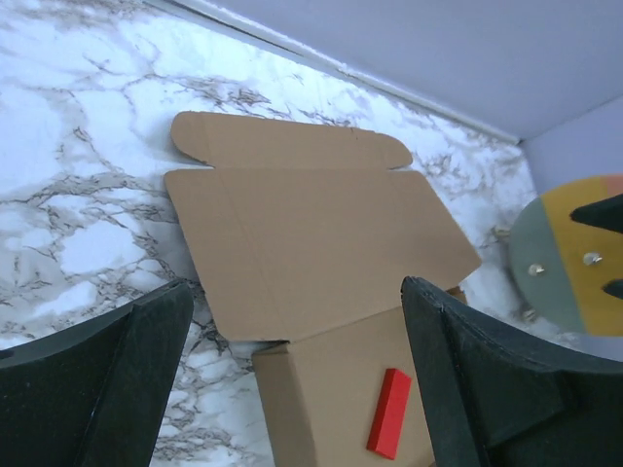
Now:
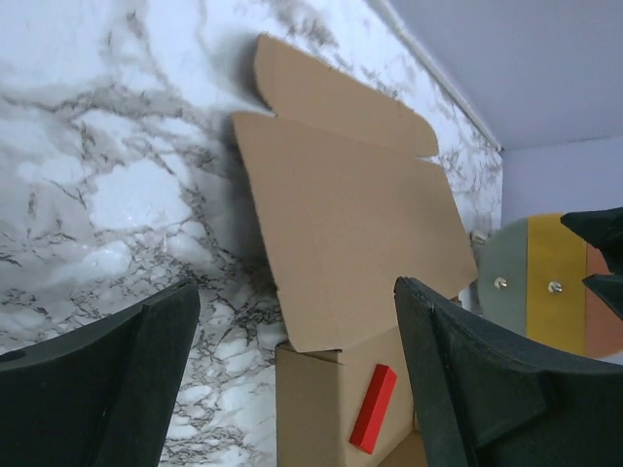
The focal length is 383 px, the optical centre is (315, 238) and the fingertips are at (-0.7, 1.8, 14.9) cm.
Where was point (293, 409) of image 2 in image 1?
[273, 408]
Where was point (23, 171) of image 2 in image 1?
[9, 243]
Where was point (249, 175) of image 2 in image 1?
[178, 216]
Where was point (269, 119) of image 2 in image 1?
[204, 171]
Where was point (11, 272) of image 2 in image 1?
[6, 311]
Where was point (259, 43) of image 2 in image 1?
[176, 120]
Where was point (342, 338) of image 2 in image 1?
[289, 330]
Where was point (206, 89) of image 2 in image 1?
[145, 163]
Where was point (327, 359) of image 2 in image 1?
[282, 353]
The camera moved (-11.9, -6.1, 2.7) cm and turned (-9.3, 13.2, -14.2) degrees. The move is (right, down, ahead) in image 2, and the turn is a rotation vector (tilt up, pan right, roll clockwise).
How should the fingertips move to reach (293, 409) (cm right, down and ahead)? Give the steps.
Match in image 1: (273, 408)
Lens distortion: small
Corrected for the turn = (273, 408) rotated by (9.3, -13.2, 14.2) degrees = (151, 320)
Shift in x = 151 - 293 = -142 px
Pixels from centre = 151 - 315 = -164 px
Depth = (focal length × move right - pixels from centre × move ahead) / shift = (383 × (-11.9) - (-164) × 2.7) / (-142) = (-4557.7 - (-442.8)) / (-142) = -4114.9 / (-142) = 29.0 cm
Right of the camera = (x - centre x) × depth / focal length = (293 - 315) × 29.0 / 383 = -1.7 cm
Down from the camera = (y - centre y) × depth / focal length = (409 - 238) × 29.0 / 383 = 12.9 cm
From the fingertips = (right, down, depth) - fingertips = (-1.7, 12.9, 29.0) - (-0.7, 1.8, 14.9) = (-1.0, 11.1, 14.1) cm
Between the fingers? no
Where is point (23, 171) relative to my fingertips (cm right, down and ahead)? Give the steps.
Match in image 1: (9, 243)
Lens distortion: small
Corrected for the turn = (9, 243) rotated by (9.3, -13.2, 14.2) degrees = (-166, 62)
Shift in x = -166 - 23 = -189 px
Pixels from centre = -166 - 315 = -481 px
Depth = (focal length × move right - pixels from centre × move ahead) / shift = (383 × (-11.9) - (-481) × 2.7) / (-189) = (-4557.7 - (-1298.7)) / (-189) = -3259 / (-189) = 17.2 cm
Right of the camera ≈ -13.3 cm
Down from the camera ≈ -3.1 cm
From the fingertips = (right, down, depth) - fingertips = (-13.3, -3.1, 17.2) - (-0.7, 1.8, 14.9) = (-12.6, -4.9, 2.3) cm
Between the fingers? no
